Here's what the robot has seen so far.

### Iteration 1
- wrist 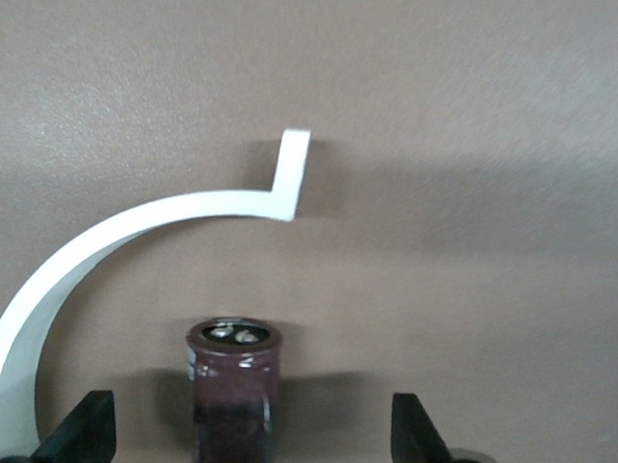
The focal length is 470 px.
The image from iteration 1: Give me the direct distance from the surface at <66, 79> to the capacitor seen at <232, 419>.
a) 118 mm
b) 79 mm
a


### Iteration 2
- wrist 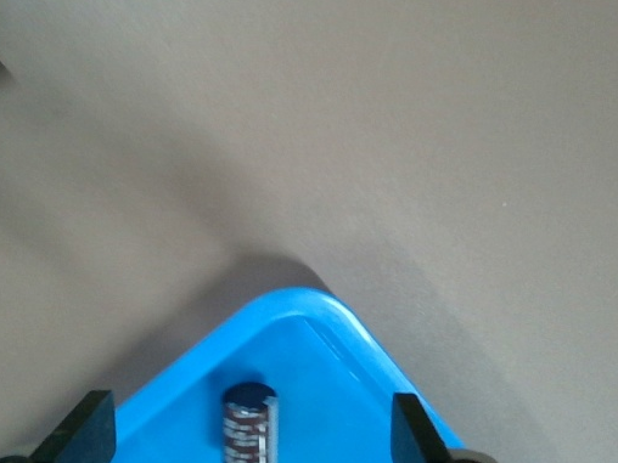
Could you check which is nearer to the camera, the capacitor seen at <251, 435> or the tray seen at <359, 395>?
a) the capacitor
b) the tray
a

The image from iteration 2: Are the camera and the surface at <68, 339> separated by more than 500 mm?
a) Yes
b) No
b

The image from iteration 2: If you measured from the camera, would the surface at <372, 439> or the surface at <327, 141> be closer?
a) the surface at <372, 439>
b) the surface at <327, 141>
b

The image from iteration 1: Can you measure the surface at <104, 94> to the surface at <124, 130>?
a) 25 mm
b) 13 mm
b

